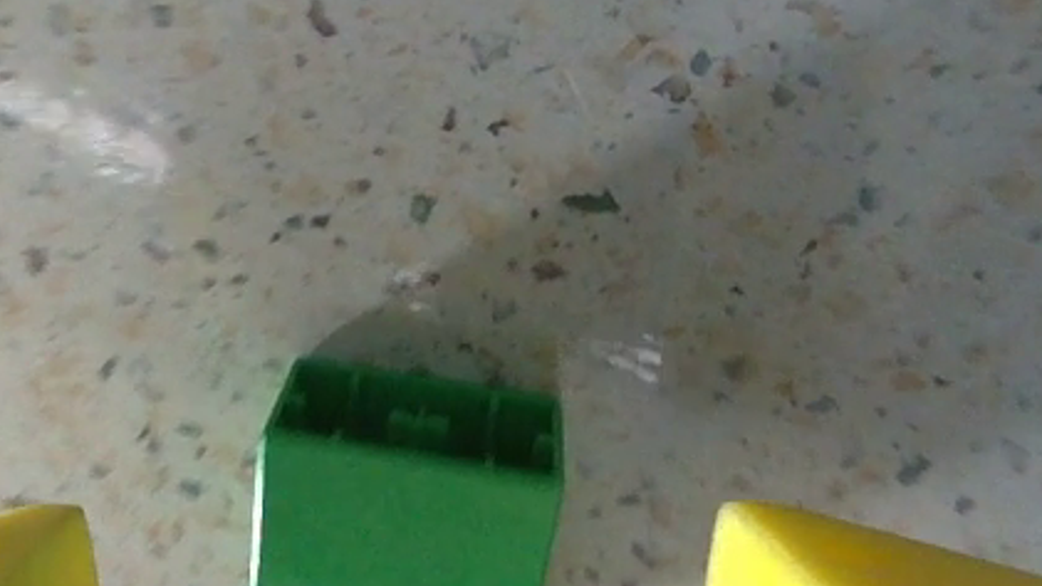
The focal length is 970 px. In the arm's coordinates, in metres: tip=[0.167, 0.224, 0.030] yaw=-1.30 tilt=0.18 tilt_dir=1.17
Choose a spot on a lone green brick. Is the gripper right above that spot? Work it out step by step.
Lone green brick: at (407, 579)
Spot straight below the gripper: (409, 501)
Offset right in the picture ≈ -0.001 m
Offset up in the picture ≈ -0.010 m
Picture right, in the arm's axes = (cos(yaw), sin(yaw)) = (cos(-1.30), sin(-1.30)) = (0.267, -0.964)
Picture up, in the arm's axes = (-sin(yaw), cos(yaw)) = (0.964, 0.267)
Move = offset right × picture right + offset up × picture up = -0.001 × (0.267, -0.964) + (-0.010) × (0.964, 0.267) = (-0.010, -0.002) m
New position = tip + move = (0.167, 0.224) + (-0.010, -0.002) = (0.157, 0.222) m
Distance to move = √((-0.010)² + (-0.002)²) = 0.010 m
Lined up (within 0.02 m)? 0.010 < 0.02, so yes
